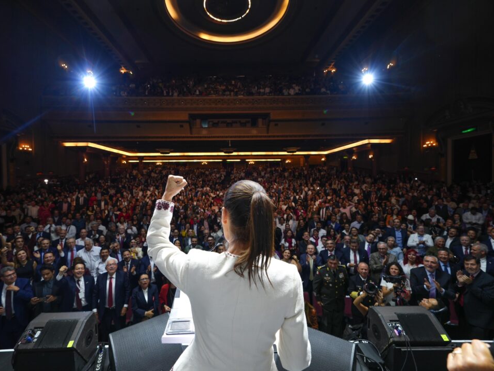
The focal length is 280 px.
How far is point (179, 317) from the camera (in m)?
1.292
